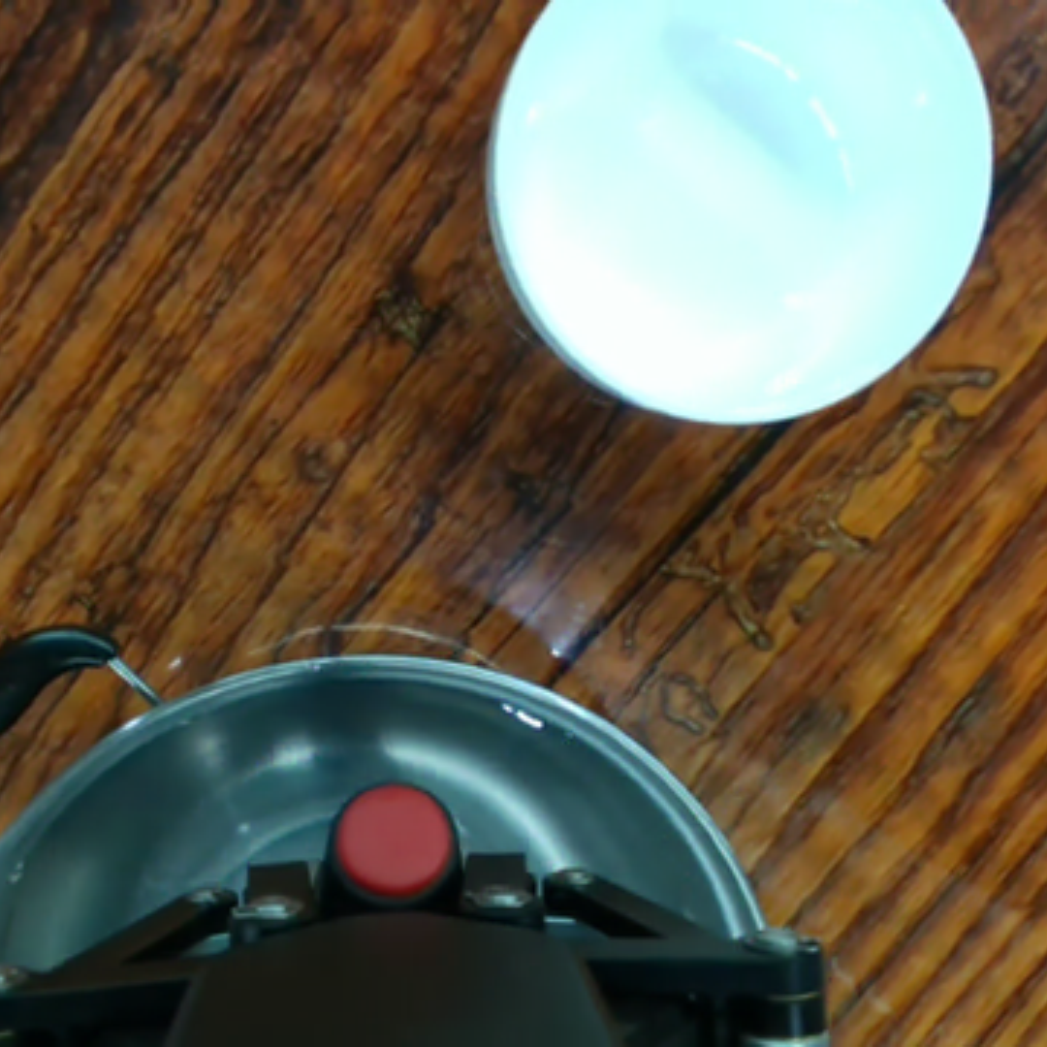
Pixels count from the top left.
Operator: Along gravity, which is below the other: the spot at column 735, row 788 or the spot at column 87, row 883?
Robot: the spot at column 735, row 788
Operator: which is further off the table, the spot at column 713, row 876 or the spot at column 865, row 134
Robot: the spot at column 713, row 876
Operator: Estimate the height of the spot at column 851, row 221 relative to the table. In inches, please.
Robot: 0.9 inches
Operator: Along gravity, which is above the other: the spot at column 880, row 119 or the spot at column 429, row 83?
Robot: the spot at column 880, row 119
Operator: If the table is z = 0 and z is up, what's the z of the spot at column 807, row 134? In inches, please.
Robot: 0.7 inches
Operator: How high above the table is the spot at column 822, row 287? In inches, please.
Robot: 0.8 inches
